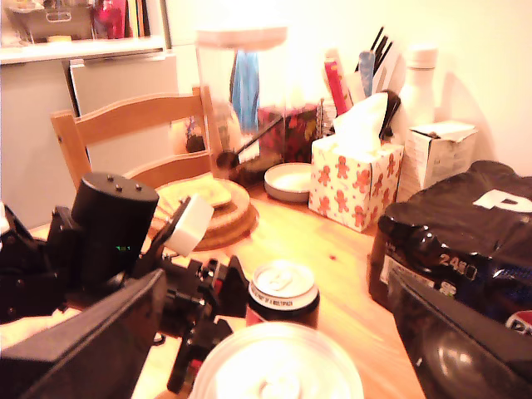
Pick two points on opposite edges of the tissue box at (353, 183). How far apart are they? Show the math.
True span: about 13.8 cm
Endpoints: (311, 178), (396, 190)
Span in the image = sqrt((396 - 311)^2 + (190 - 178)^2) = 86 px
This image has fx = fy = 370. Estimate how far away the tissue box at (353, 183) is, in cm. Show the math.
Distance from the camera = focal length * true span / span in the image = 370 * 13.8 / 86 = 59.4 cm
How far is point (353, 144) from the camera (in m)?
0.574
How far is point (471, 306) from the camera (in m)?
0.360
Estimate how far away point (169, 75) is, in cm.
160.6
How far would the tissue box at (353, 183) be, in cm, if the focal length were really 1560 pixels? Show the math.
Distance from the camera = focal length * true span / span in the image = 1560 * 13.8 / 86 = 250.3 cm
